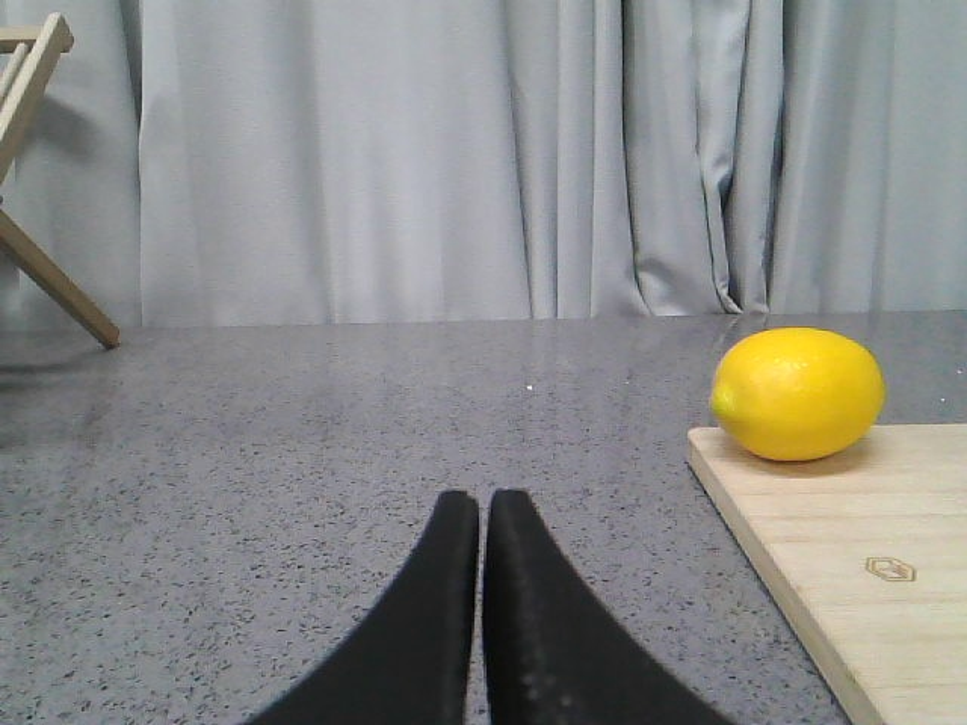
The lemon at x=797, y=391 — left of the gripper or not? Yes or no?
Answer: no
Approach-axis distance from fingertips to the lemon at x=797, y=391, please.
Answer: approx. 21.2 centimetres
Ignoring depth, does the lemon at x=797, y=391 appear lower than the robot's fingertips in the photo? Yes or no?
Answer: no
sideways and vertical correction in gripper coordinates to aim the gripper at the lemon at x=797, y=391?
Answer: right by 14.6 centimetres, down by 7.4 centimetres
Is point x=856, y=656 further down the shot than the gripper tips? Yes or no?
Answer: yes
